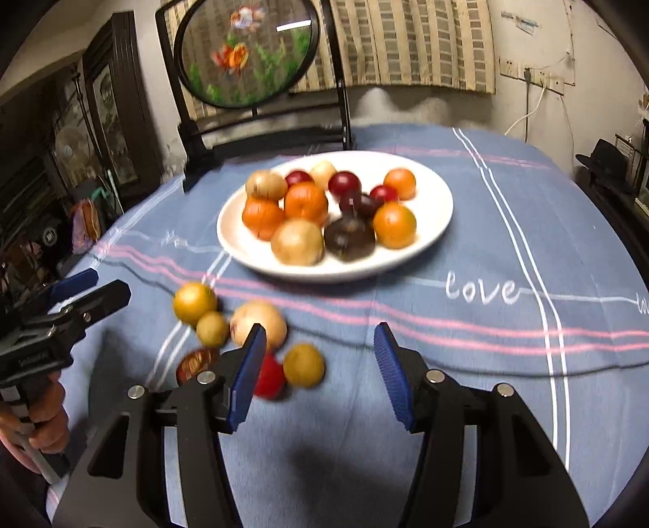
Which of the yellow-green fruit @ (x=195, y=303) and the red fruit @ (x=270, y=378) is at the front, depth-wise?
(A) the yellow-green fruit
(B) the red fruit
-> B
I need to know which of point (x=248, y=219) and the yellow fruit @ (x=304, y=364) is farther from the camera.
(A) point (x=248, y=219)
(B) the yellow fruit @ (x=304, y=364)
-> A
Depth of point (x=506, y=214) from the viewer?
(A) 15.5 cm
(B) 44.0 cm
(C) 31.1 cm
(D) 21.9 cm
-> D
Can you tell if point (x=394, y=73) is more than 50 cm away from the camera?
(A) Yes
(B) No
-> A
